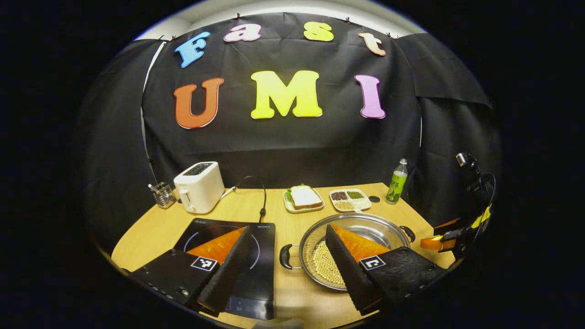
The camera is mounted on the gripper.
Of the sandwich at [303, 199] and the white toaster at [199, 186], the lower depth value goes to the white toaster.
The green bottle at [396, 181] is at a depth of 42.4 cm.
The range from the camera to the pot at [384, 230] is 29.2 cm.
Of the surface at [172, 196] and the cooktop at [263, 249], the more remote from the camera is the surface at [172, 196].
